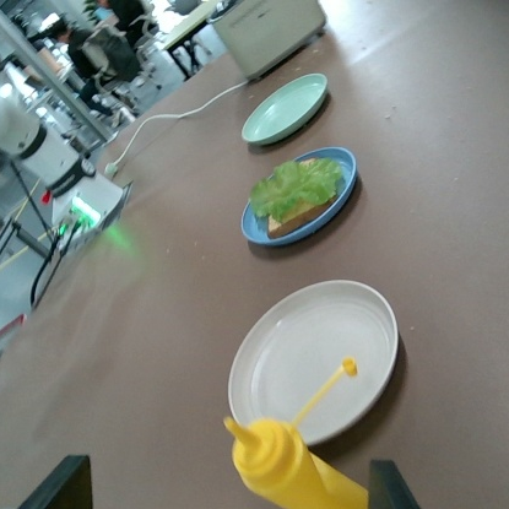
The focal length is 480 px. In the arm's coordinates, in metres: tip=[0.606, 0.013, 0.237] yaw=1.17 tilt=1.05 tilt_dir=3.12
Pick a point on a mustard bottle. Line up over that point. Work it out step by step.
Mustard bottle: at (302, 482)
Spot straight below the gripper: below the picture
Gap right in the picture: about -0.043 m
Gap up in the picture: about 0.059 m
Picture right, in the arm's axes = (cos(yaw), sin(yaw)) = (cos(1.17), sin(1.17)) = (0.390, 0.921)
Picture up, in the arm's axes = (-sin(yaw), cos(yaw)) = (-0.921, 0.390)
Move = gap right * picture right + gap up * picture up = -0.043 * (0.390, 0.921) + 0.059 * (-0.921, 0.390) = (-0.071, -0.017) m
Goal = tip + move = (0.606, 0.013) + (-0.071, -0.017) = (0.535, -0.004) m
Length of the move = sqrt((-0.071)^2 + (-0.017)^2) = 0.073 m
Lined up already (within 0.02 m)? 0.073 >= 0.02, so no
